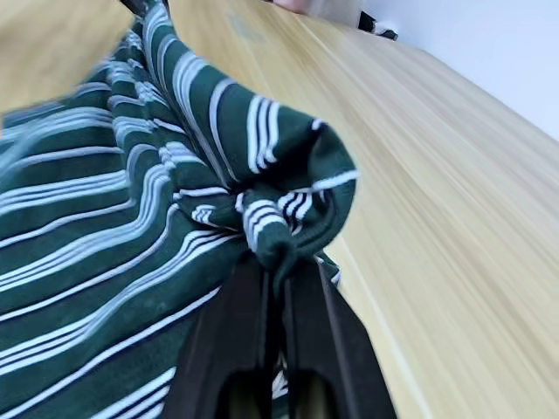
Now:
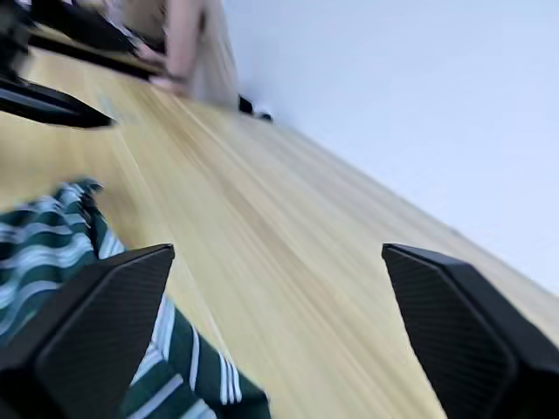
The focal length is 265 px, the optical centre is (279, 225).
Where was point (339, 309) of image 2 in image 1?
[454, 233]
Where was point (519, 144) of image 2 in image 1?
out of view
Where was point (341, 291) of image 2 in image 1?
[460, 219]
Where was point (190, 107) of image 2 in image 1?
[310, 25]
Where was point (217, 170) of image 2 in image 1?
[335, 90]
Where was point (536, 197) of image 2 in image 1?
out of view
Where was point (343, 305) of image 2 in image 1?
[460, 232]
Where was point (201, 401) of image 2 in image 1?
moved
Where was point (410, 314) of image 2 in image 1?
on the gripper
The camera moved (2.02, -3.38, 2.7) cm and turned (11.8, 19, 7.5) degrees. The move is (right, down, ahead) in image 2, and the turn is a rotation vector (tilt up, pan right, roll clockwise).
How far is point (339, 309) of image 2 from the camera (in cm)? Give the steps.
Same point in image 1: (454, 233)
Lens distortion: small
With the camera's turn undone = (454, 233) rotated by (-11.8, -19, -7.5) degrees = (352, 269)
Shift in y = 269 − 309 = -40 px
Pixels from centre = 269 − 225 = 44 px
Depth = (focal length × move down − pixels from centre × move ahead) / shift = (265 × (-3.38) − 44 × 2.7) / (-40) = (-895.7 − 118.8) / (-40) = -1014.5 / (-40) = 25.4 cm
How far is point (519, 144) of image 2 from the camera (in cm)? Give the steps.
Same point in image 1: out of view, so can't triangulate
Depth ≈ 45.6 cm
